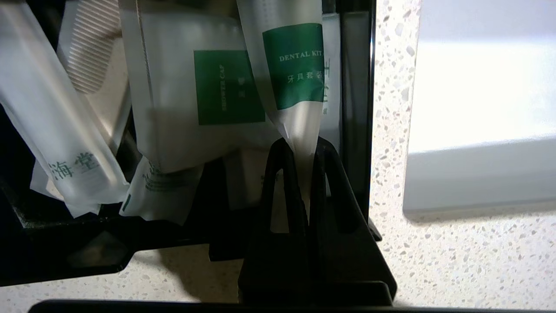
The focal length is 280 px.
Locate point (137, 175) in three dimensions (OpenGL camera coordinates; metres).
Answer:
(-0.073, -0.008, -0.145)

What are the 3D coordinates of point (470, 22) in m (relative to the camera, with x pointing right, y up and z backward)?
(0.201, 0.145, -0.293)

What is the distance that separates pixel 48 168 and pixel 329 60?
0.15 meters

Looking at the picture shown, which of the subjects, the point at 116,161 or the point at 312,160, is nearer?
the point at 312,160

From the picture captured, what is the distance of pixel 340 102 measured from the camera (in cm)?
15.9

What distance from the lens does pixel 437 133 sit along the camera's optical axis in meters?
0.31

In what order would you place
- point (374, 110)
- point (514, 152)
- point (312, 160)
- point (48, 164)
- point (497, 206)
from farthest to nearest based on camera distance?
point (514, 152), point (497, 206), point (374, 110), point (48, 164), point (312, 160)

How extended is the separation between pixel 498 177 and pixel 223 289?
0.850 feet

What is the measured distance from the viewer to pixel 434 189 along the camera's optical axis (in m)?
0.24

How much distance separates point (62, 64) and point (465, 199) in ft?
0.92

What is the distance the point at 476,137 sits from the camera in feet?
1.05

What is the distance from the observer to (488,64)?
305mm

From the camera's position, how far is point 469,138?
319mm

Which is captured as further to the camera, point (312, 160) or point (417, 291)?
point (417, 291)

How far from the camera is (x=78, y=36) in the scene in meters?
0.13

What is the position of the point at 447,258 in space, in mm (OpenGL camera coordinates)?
(128, -74, -213)

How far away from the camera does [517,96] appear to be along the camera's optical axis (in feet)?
1.03

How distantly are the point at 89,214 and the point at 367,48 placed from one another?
0.19 metres

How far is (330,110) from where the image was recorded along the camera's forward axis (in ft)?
0.52

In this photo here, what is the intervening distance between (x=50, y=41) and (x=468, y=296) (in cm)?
32.3

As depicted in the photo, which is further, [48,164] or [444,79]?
[444,79]

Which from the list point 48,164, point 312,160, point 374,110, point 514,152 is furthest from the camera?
point 514,152

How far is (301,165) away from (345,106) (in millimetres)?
66
